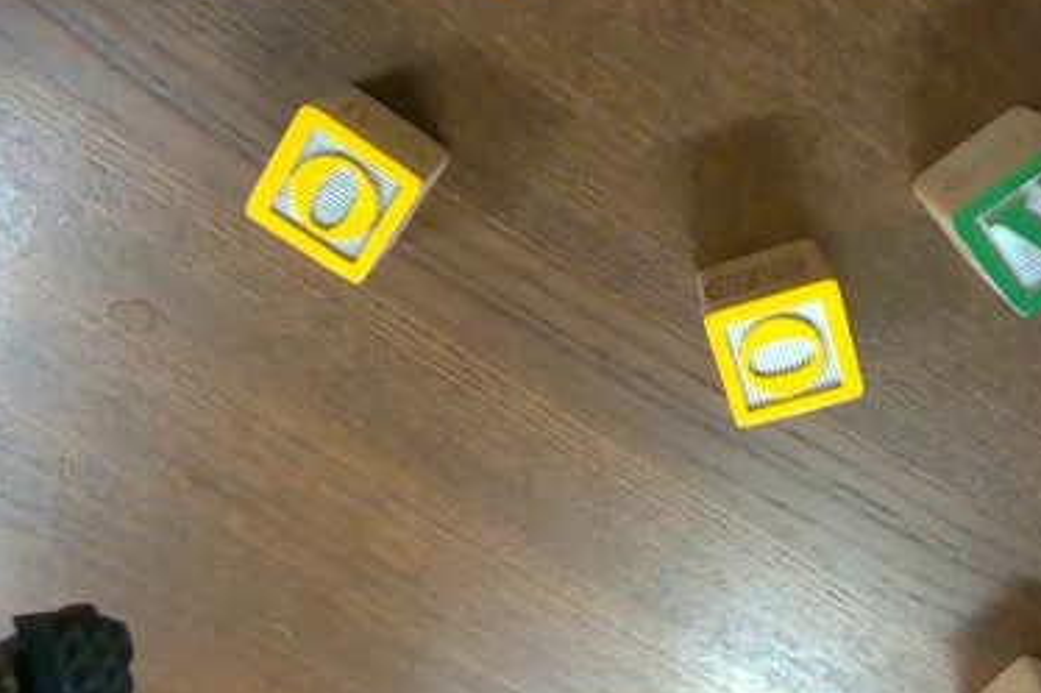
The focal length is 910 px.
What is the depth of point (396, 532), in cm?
26.9
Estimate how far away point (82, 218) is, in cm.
23.7
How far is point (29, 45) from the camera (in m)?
0.220
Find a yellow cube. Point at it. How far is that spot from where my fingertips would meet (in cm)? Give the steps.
Where the fingertips would meet: pixel (561, 652), depth ≈ 9.5 cm
Yellow cube: pixel (357, 165), depth ≈ 19.4 cm
Ahead = object depth - fingertip depth = 19.4 - 9.5 = 9.9 cm
Right of the fingertips ≈ -4.5 cm
Down from the fingertips ≈ -7.0 cm
Distance = √(ahead² + right² + down²) = √(9.9² + (-4.5)² + (-7.0)²) = 12.9 cm
